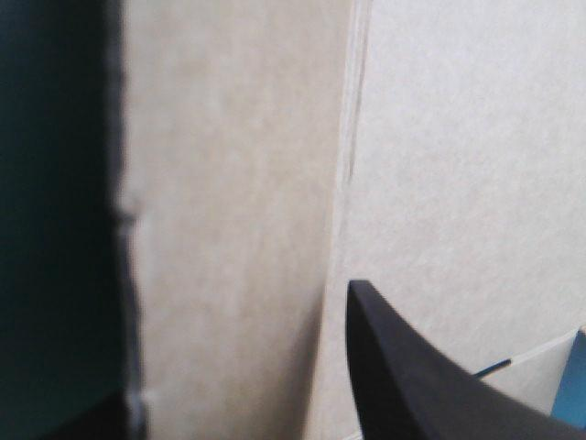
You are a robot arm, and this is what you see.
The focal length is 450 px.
(1) What's the depth of the spot at pixel (x=22, y=310) in this frame? Use metres.
Solution: ~0.11 meters
(2) Does the spot at pixel (x=384, y=362) fall at a range of less than 0.18 meters from the camera? (Y/N)
Solution: Y
(3) How far into the scene is the spot at pixel (x=406, y=107), counting from the camera? Use metres.
Solution: ~0.15 meters
(4) Estimate how far from the lens the spot at pixel (x=385, y=411) is. Use metres.
Solution: ~0.08 meters
